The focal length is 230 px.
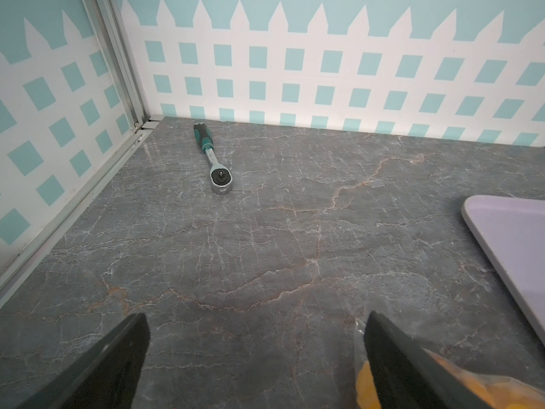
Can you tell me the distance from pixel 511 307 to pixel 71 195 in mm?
514

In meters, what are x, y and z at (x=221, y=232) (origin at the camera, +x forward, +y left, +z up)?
(0.239, 0.055, -0.028)

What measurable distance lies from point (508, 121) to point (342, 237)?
15.97 inches

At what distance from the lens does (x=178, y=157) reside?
319 millimetres

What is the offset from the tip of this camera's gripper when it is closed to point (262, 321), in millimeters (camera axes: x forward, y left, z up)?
(90, 1, -40)

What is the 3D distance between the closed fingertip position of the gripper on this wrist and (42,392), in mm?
66

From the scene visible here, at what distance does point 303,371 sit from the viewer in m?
0.167

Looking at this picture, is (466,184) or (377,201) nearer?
(377,201)

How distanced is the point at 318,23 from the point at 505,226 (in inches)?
13.20

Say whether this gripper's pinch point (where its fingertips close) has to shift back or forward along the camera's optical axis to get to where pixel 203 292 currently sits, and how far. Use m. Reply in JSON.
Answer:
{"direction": "forward", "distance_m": 0.100}

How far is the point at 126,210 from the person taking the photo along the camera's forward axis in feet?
0.815

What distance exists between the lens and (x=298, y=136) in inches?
14.86

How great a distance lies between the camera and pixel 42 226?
270 mm

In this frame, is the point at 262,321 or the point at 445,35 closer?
the point at 262,321

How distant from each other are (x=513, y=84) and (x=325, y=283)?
44.0 centimetres

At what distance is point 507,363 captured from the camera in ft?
0.606

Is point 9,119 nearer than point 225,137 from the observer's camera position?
Yes

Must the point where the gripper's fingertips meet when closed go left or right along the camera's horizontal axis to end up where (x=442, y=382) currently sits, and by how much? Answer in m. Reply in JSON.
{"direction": "right", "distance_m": 0.053}

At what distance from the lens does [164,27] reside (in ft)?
1.117

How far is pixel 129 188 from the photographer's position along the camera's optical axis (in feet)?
0.891

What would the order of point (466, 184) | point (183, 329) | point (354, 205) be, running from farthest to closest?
point (466, 184) > point (354, 205) > point (183, 329)

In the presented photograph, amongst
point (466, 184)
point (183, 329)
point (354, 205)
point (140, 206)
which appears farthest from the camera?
point (466, 184)

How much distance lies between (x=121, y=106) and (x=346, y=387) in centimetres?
48.7

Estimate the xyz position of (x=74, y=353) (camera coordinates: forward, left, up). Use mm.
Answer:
(158, 145, -102)

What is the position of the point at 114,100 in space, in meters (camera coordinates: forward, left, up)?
(0.373, 0.276, 0.171)

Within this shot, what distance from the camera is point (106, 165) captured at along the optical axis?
326mm

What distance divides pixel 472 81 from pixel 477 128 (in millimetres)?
87
